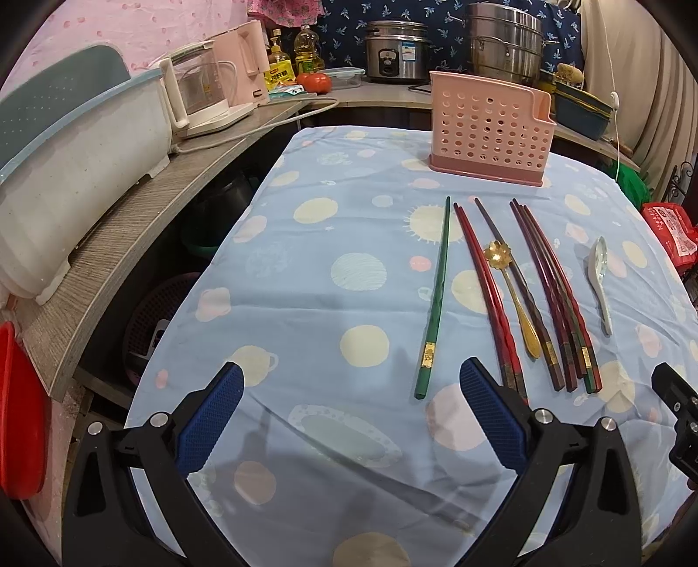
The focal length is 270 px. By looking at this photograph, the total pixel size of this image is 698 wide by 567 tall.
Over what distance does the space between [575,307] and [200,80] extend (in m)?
0.75

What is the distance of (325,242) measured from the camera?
267 mm

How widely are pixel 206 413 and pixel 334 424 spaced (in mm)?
99

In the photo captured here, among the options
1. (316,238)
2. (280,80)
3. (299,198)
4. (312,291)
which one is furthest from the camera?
(280,80)

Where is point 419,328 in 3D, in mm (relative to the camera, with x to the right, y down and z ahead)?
(53, 34, 194)

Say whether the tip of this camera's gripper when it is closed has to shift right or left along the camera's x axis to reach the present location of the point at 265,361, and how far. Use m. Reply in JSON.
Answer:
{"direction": "left", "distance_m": 0.062}

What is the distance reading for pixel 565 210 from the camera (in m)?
0.27

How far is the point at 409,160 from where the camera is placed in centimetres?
37.8

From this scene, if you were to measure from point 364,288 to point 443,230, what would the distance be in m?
0.11

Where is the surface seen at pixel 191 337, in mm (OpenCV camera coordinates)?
(-143, 50, 210)

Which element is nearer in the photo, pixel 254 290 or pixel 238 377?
pixel 238 377

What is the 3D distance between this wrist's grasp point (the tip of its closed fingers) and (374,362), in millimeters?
56

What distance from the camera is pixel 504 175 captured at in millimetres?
321

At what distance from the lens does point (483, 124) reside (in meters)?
0.28

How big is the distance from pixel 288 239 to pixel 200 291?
11.0 centimetres

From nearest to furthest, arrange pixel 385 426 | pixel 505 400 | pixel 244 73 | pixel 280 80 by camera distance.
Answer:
pixel 505 400 < pixel 385 426 < pixel 244 73 < pixel 280 80

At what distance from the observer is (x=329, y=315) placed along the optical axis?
209 mm

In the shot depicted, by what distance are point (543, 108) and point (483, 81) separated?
0.439 feet

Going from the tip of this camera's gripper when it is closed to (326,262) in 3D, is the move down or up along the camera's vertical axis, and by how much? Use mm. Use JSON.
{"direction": "up", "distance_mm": 54}

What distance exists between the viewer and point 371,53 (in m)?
0.68

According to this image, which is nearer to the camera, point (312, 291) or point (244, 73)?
point (312, 291)

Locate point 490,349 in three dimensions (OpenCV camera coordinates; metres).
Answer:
(0.104, 0.049, 0.175)

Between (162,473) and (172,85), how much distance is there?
0.61m

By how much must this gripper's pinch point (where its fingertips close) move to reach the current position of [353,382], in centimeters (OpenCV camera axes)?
(0.3, 3.2, 4.2)

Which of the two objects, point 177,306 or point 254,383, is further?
point 177,306

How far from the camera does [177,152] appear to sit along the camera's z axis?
378 millimetres

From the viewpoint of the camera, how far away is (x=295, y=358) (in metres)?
0.19
